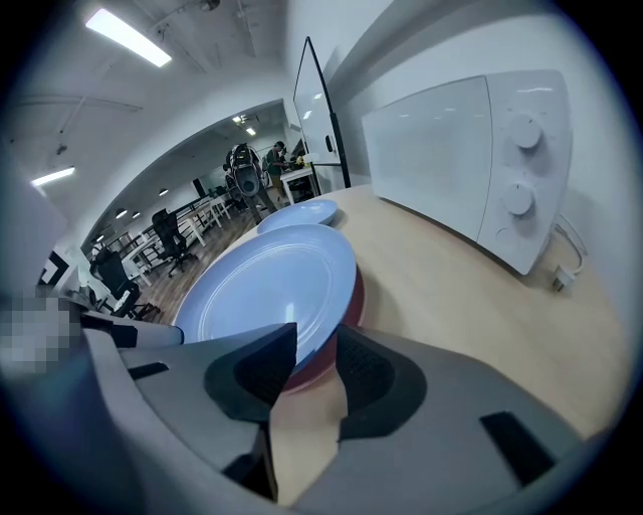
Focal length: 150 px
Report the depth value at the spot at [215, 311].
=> 7 inches.
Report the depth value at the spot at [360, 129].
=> 40 inches.
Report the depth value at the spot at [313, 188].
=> 121 inches.
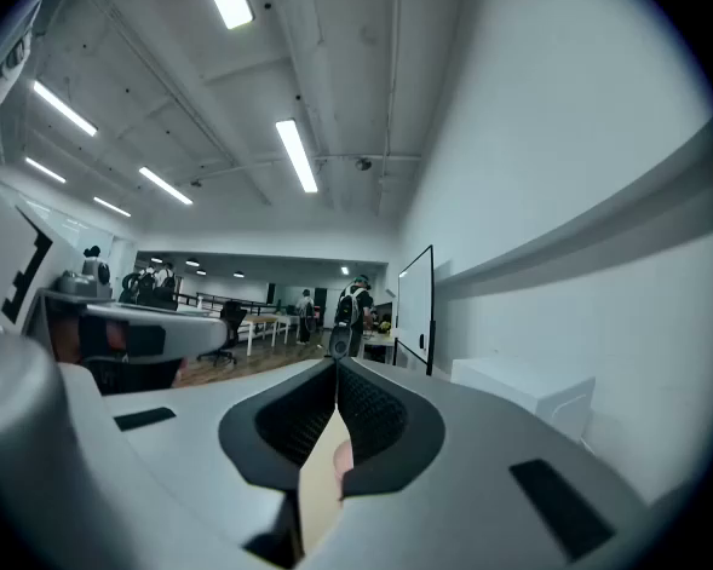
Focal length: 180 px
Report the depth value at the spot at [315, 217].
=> 144 inches.
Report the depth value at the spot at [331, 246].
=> 143 inches.
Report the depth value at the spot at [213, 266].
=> 185 inches.
